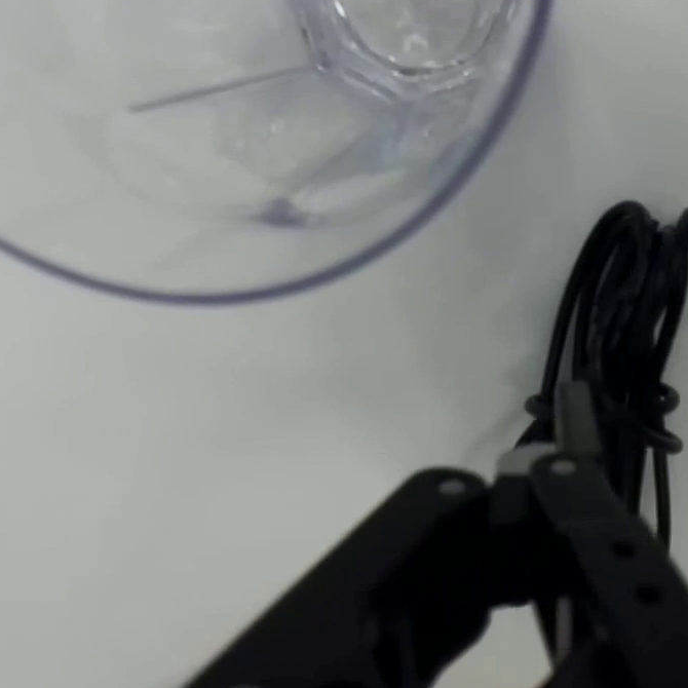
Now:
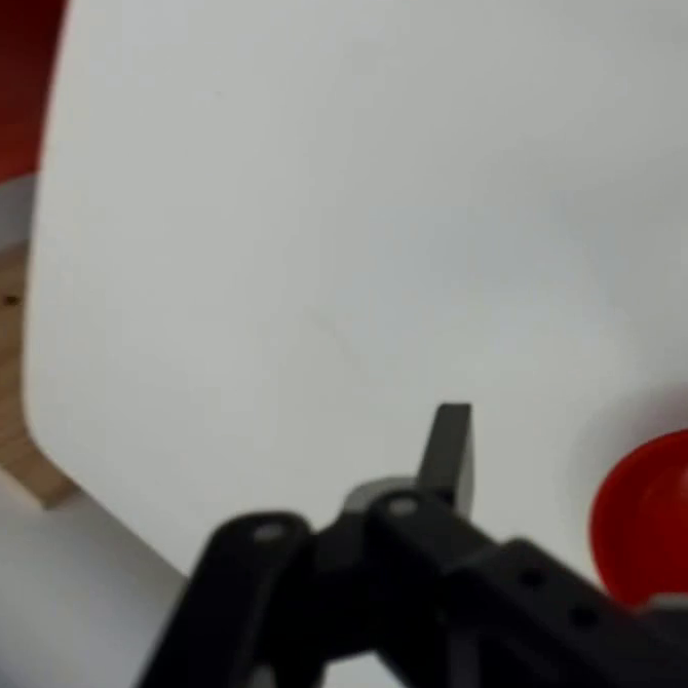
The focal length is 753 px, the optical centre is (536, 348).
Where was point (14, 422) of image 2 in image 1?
out of view
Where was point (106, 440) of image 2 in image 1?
out of view
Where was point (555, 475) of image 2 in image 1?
out of view
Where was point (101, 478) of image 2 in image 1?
out of view
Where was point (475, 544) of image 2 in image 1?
on the gripper
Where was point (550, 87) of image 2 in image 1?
out of view
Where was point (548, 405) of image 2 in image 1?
[65, 680]
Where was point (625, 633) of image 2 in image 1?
on the gripper
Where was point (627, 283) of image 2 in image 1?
[140, 542]
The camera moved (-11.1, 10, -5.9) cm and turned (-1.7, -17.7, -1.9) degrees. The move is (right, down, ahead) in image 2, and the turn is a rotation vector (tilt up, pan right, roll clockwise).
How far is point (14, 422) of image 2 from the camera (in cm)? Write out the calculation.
Match in image 1: out of view, so can't triangulate
Depth by eye ≈ 74.8 cm
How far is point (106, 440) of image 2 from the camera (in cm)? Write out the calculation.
Match in image 1: out of view, so can't triangulate
Depth by eye ≈ 65.3 cm
